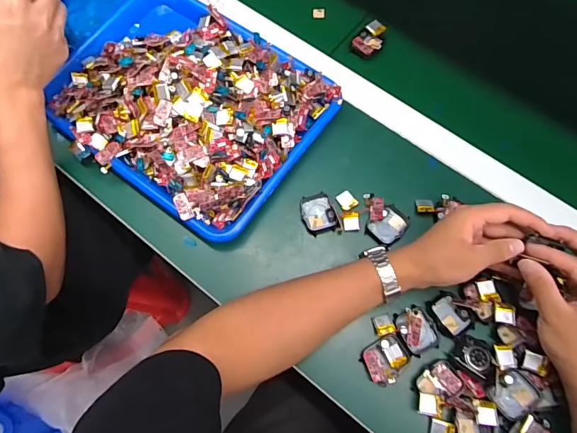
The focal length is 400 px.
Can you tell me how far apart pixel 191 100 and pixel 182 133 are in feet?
0.140

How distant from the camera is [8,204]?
430 millimetres

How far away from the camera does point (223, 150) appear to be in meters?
0.474

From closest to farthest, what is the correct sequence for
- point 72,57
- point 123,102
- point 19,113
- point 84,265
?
point 19,113 < point 123,102 < point 72,57 < point 84,265

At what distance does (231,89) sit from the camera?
1.583ft

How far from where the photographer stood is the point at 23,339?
0.437 m

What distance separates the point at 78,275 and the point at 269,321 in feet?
1.277

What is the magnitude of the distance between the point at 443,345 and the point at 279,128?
303 mm

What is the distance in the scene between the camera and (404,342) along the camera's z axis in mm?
415

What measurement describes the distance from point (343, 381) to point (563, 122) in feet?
2.856

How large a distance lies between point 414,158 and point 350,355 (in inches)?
9.59

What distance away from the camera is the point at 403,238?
0.457m

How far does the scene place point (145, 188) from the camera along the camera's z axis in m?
0.470

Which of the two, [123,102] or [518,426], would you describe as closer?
[518,426]

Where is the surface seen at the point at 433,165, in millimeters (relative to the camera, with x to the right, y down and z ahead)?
(176, -62, 485)

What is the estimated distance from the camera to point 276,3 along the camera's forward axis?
0.583 metres

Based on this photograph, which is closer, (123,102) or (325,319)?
(325,319)

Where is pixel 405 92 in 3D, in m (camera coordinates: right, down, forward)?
(0.149, -0.158, 0.512)

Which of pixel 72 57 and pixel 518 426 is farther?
pixel 72 57

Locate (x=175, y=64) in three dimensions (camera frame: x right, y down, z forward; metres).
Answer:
(-0.131, -0.176, 0.465)

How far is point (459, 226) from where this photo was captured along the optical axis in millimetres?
384

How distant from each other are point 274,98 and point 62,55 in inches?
9.49

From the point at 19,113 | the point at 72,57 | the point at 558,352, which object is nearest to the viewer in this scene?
the point at 558,352
